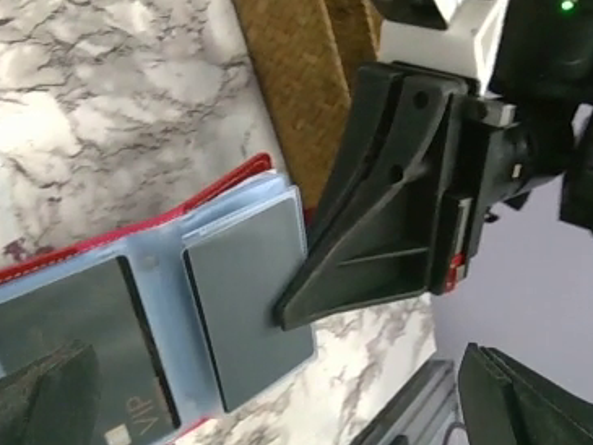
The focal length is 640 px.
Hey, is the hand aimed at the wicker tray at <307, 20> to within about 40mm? no
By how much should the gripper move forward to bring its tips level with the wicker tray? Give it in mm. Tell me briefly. 306mm.
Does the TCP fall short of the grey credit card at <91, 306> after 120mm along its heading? no
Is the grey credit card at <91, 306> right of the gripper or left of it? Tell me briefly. Should be left.
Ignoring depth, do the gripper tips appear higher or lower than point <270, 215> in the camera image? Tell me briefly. In the camera image, the gripper tips appear lower than point <270, 215>.
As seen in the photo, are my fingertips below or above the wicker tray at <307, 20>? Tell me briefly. The fingertips appear below the wicker tray at <307, 20> in the photo.
